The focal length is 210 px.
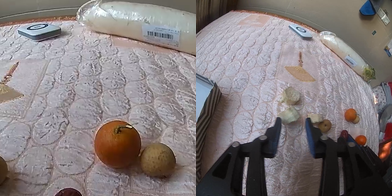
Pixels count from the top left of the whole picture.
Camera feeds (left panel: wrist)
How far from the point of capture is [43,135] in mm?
172

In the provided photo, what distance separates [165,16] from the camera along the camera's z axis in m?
0.306

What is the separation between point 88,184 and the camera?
0.133 metres

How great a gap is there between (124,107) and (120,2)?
22.9cm

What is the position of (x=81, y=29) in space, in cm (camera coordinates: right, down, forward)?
(-2.8, -14.4, 41.8)

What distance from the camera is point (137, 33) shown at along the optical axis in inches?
13.22

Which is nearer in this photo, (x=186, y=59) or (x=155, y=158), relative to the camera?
(x=155, y=158)

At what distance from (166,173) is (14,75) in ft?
0.728

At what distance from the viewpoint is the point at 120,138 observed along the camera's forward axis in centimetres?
13.3

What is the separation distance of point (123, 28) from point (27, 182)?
11.40 inches

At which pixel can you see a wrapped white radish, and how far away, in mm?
(168, 30), 307 mm

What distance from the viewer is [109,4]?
344mm

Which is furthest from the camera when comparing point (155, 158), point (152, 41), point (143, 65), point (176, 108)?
point (152, 41)

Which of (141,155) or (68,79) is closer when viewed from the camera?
(141,155)

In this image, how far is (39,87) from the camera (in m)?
0.235

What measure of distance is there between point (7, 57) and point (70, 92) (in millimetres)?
164

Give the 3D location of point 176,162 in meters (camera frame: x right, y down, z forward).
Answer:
(0.062, 0.046, 0.149)

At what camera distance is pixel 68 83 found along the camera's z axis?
0.242 m
